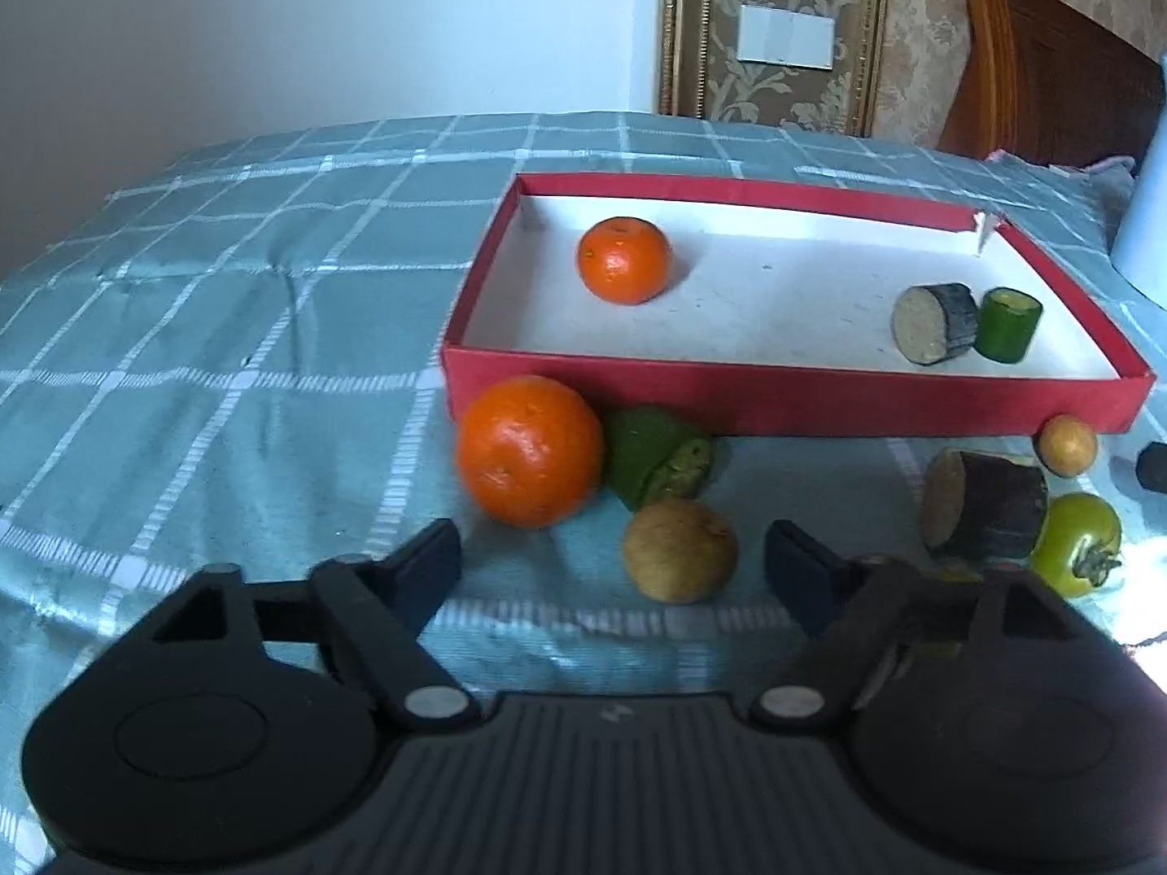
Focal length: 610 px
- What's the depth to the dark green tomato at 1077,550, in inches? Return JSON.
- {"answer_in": 5}
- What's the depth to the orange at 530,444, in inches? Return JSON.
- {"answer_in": 6}
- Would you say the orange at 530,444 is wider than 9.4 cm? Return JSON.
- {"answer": false}
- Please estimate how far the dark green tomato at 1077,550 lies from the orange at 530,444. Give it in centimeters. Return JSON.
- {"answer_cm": 17}
